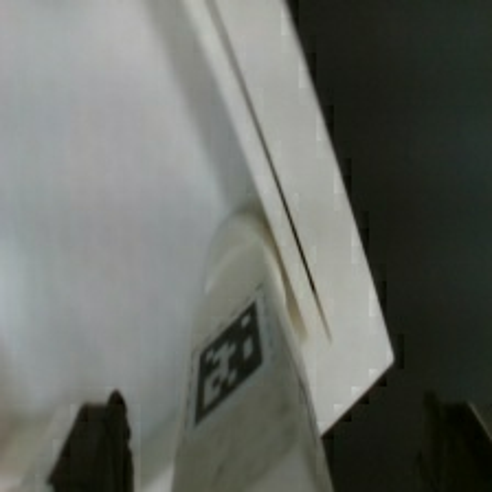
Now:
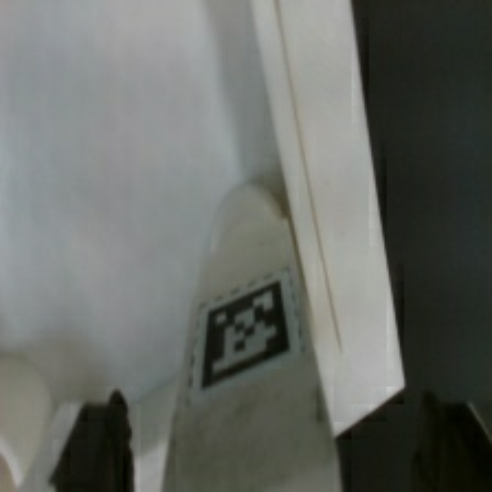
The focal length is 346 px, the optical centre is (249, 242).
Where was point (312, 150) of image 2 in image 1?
[282, 168]
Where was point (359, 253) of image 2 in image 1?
[335, 245]
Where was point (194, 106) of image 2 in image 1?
[178, 162]
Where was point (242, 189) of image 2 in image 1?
[228, 222]
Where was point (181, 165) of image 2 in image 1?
[172, 218]
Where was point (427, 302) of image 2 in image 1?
[413, 269]
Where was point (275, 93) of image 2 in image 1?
[243, 130]
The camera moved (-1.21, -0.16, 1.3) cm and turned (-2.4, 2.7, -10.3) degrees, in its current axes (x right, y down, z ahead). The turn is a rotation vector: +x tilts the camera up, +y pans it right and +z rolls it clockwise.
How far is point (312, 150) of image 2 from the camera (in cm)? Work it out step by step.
Same point in image 1: (282, 168)
Lens distortion: small, but non-square pixels can throw off triangulation
Estimated depth ≈ 11.7 cm
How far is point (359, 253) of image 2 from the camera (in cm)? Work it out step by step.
Same point in image 1: (335, 245)
Lens distortion: small
Without the rotation = (335, 245) rotated by (2.4, -2.7, 10.3) degrees = (317, 244)
Shift in x = 317 - 359 = -42 px
Pixels from centre = 317 - 249 = 68 px
Depth = (focal length × move right - pixels from centre × move ahead) / shift = (346 × (-1.21) - 68 × 1.3) / (-42) = (-418.66 - 88.4) / (-42) = -507.06 / (-42) = 12.1 cm
